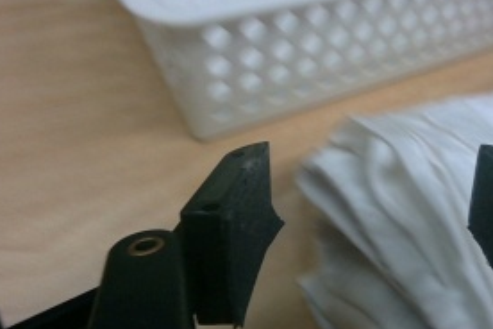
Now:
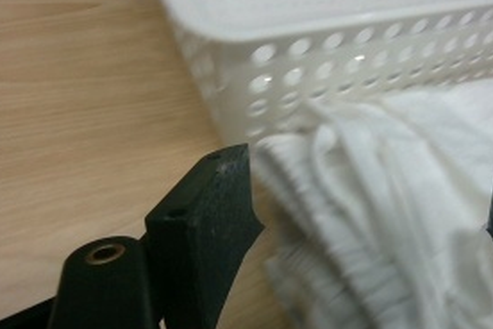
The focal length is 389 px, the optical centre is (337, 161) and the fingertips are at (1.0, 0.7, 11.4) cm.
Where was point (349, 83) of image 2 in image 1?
[311, 63]
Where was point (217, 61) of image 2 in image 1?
[173, 48]
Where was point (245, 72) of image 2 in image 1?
[199, 55]
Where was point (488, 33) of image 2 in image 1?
[450, 7]
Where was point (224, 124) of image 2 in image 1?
[190, 110]
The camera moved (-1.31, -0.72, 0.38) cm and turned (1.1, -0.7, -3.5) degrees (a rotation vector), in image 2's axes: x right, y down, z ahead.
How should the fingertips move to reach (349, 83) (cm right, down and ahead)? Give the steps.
In image 1: (311, 63)
Lens distortion: small
With the camera's turn undone = (311, 63) rotated by (-1.1, 0.7, 3.5) degrees = (322, 70)
Shift in x = 322 - 349 = -27 px
Pixels from centre = 322 - 337 = -15 px
Depth = (focal length * move right - pixels from centre * move ahead) / shift = (389 * (-1.31) - (-15) * 0.38) / (-27) = (-509.59 - (-5.7)) / (-27) = -503.89 / (-27) = 18.7 cm
Right of the camera = (x - centre x) * depth / focal length = (349 - 337) * 18.7 / 389 = 0.6 cm
Down from the camera = (y - centre y) * depth / focal length = (83 - 161) * 18.7 / 389 = -3.7 cm
Offset = (right, down, depth) - fingertips = (0.6, -3.7, 18.7) - (1.0, 0.7, 11.4) = (-0.4, -4.4, 7.3) cm
Between the fingers? no
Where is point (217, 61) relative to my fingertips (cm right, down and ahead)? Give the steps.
In image 1: (173, 48)
Lens distortion: small
With the camera's turn undone = (173, 48) rotated by (-1.1, 0.7, 3.5) degrees = (186, 47)
Shift in x = 186 - 217 = -31 px
Pixels from centre = 186 - 337 = -151 px
Depth = (focal length * move right - pixels from centre * move ahead) / shift = (389 * (-1.31) - (-151) * 0.38) / (-31) = (-509.59 - (-57.38)) / (-31) = -452.21 / (-31) = 14.6 cm
Right of the camera = (x - centre x) * depth / focal length = (217 - 337) * 14.6 / 389 = -4.5 cm
Down from the camera = (y - centre y) * depth / focal length = (61 - 161) * 14.6 / 389 = -3.8 cm
Offset = (right, down, depth) - fingertips = (-4.5, -3.8, 14.6) - (1.0, 0.7, 11.4) = (-5.5, -4.5, 3.2) cm
Between the fingers? no
